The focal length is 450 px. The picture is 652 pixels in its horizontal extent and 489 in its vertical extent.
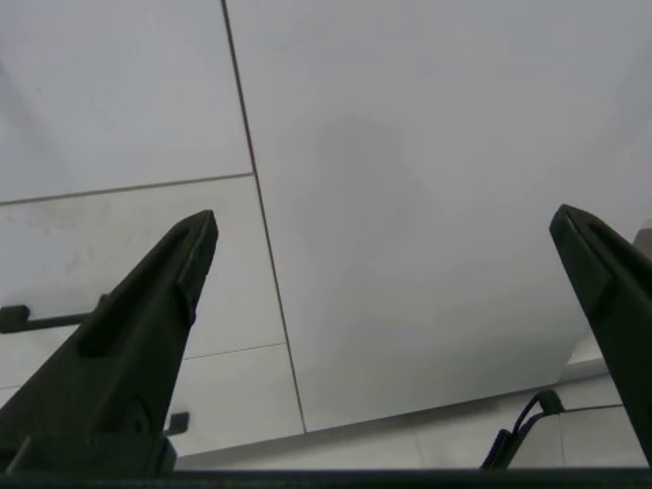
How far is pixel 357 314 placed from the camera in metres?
0.44

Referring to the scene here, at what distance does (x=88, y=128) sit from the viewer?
291 millimetres

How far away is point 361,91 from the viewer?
299mm

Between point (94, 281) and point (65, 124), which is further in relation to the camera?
point (94, 281)

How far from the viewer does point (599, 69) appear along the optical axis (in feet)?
1.04

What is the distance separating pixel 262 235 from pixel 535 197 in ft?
0.79

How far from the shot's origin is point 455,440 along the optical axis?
672 millimetres

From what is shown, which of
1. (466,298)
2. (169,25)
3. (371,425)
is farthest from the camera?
(371,425)

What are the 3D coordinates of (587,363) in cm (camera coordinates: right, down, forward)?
(39.4, 17.9, 63.7)

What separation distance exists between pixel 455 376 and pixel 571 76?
379 millimetres

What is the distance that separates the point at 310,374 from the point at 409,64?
1.115ft

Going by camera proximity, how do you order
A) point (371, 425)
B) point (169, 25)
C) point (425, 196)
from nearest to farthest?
point (169, 25) → point (425, 196) → point (371, 425)

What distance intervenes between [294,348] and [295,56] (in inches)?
11.39

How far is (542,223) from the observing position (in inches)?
15.97

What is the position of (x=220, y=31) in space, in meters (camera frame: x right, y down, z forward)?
(-0.061, -0.124, 0.264)

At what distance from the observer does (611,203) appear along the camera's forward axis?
0.41 meters

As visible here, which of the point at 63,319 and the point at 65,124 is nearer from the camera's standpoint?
the point at 65,124

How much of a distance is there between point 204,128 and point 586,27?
0.27 m

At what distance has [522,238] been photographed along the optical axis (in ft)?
1.36

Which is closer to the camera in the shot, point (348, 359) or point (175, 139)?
point (175, 139)

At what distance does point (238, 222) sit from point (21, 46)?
16.5cm

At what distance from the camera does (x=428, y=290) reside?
1.432 ft

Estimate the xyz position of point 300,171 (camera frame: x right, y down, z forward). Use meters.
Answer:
(-0.018, -0.053, 0.330)
